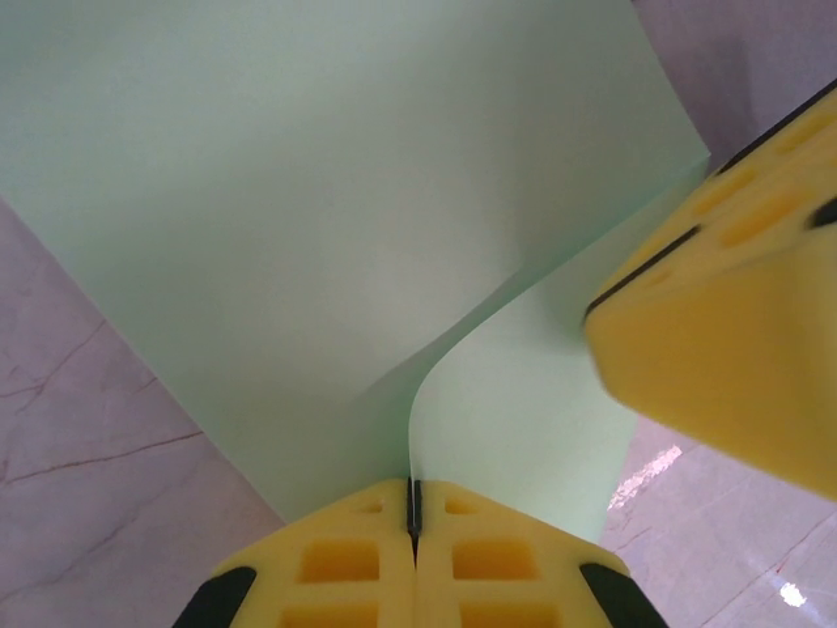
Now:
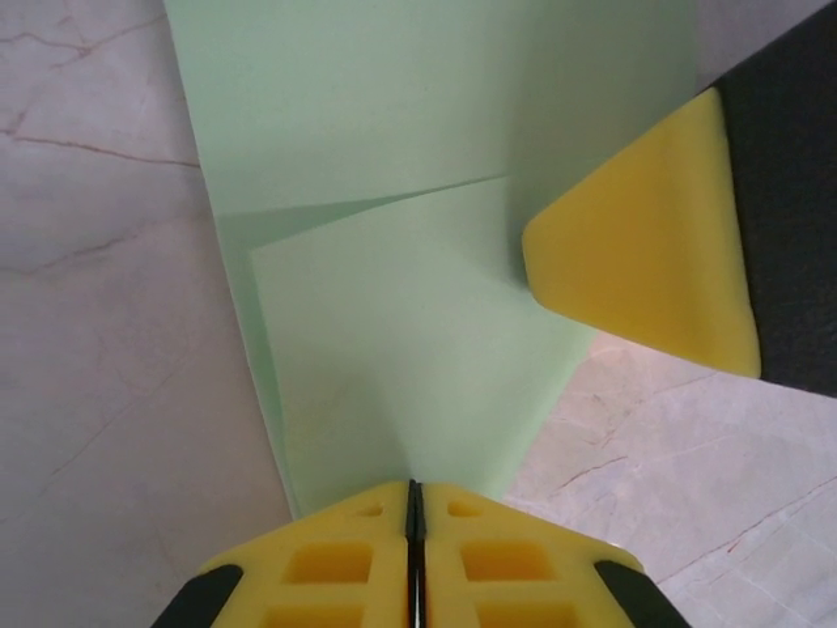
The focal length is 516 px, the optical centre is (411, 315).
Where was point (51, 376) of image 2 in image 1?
out of view
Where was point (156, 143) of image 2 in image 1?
[127, 437]
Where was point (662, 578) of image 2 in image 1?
[711, 615]
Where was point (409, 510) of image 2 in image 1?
on the gripper
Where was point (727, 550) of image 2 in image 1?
[776, 570]
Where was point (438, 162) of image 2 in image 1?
[396, 348]
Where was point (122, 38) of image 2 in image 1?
[68, 363]
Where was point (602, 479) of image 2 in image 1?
[629, 554]
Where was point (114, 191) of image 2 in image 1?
[105, 490]
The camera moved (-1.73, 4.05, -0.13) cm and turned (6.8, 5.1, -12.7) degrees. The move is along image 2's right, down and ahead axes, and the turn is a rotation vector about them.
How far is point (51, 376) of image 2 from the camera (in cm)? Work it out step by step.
Same point in image 1: out of view, so can't triangulate
Depth ≈ 7.0 cm
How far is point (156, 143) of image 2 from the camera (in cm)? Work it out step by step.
Same point in image 1: (127, 437)
Lens distortion: small
With the camera's turn undone = (127, 437) rotated by (-6.8, -5.1, 12.7) degrees = (25, 435)
Parallax in y = 435 − 143 = 292 px
Pixels from centre = 435 − 315 = 120 px
Depth = (focal length × move down − pixels from centre × move ahead) ÷ parallax = (516 × 4.05 − 120 × (-0.13)) ÷ 292 = (2089.8 − (-15.6)) ÷ 292 = 2105.4 ÷ 292 = 7.2 cm
